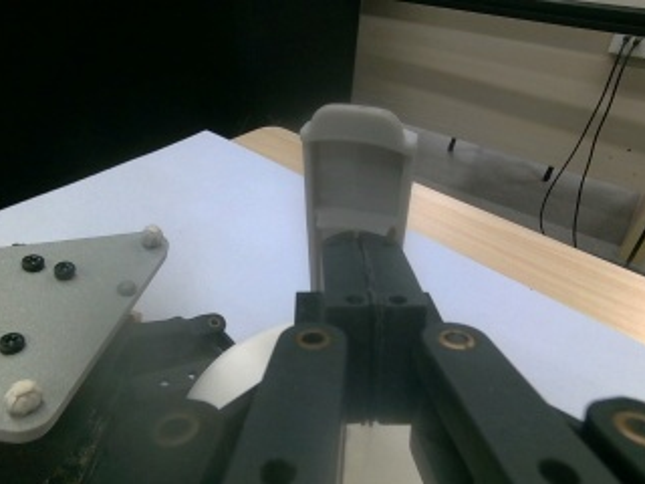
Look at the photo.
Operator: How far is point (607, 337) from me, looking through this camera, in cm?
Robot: Looks like 28.2 centimeters.
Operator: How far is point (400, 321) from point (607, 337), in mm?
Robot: Just about 266 millimeters.
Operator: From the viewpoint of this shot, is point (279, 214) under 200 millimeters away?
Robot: no
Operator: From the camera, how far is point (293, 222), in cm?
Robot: 38.0 centimeters, roughly.
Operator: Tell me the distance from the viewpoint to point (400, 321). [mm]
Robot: About 81 millimeters.
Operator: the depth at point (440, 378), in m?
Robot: The camera is 0.063 meters from point (440, 378).
